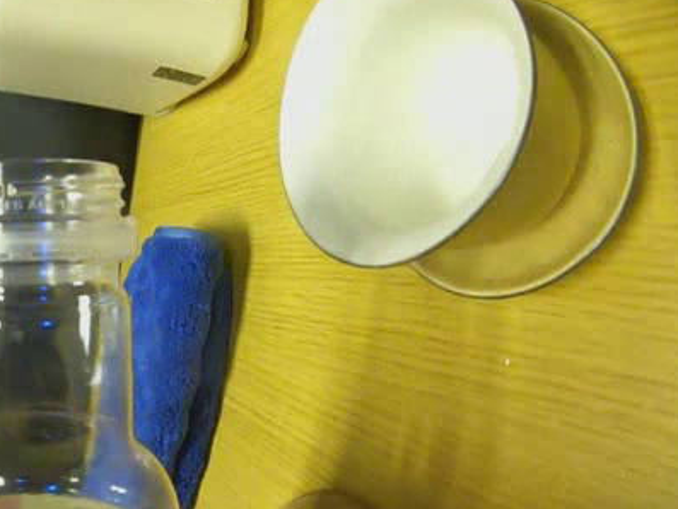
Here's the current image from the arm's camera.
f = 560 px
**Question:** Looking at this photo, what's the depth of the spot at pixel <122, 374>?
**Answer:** About 9.4 centimeters.

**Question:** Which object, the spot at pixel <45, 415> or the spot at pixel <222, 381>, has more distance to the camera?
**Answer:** The spot at pixel <222, 381>.

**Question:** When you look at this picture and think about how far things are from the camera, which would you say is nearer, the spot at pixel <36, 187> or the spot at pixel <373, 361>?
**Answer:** The spot at pixel <36, 187>.

